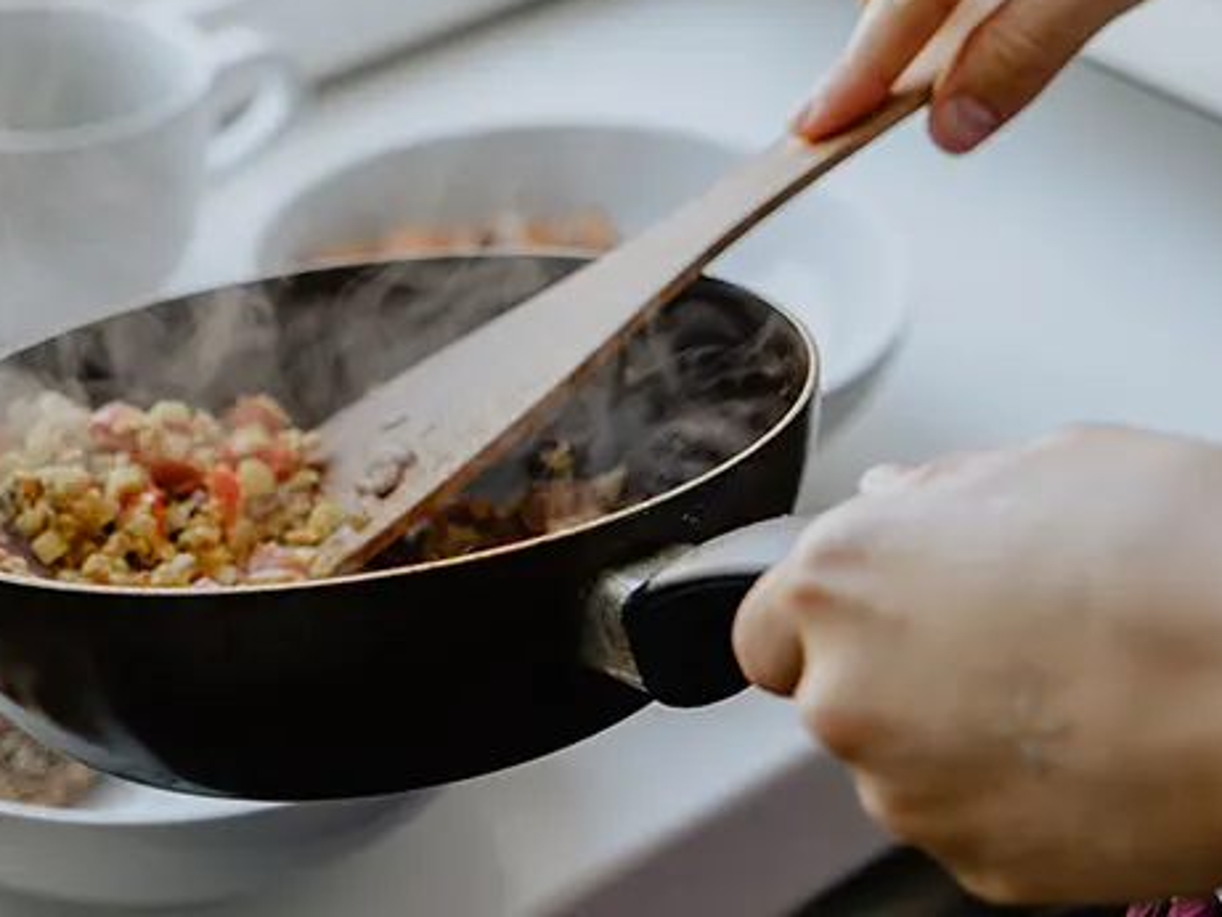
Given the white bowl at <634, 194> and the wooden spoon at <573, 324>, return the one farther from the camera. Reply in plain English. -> When the white bowl at <634, 194> and the wooden spoon at <573, 324> are compared by camera distance, the farther is the white bowl.
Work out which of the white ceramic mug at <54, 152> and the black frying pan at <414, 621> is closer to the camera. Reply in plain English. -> Between the white ceramic mug at <54, 152> and the black frying pan at <414, 621>, the lens is nearest to the black frying pan.
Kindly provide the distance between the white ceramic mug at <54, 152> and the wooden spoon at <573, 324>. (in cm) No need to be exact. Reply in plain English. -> The vector from the white ceramic mug at <54, 152> to the wooden spoon at <573, 324> has a length of 18 cm.
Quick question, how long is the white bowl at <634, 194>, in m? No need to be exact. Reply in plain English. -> The true length of the white bowl at <634, 194>, not its pixel size, is 0.16 m.
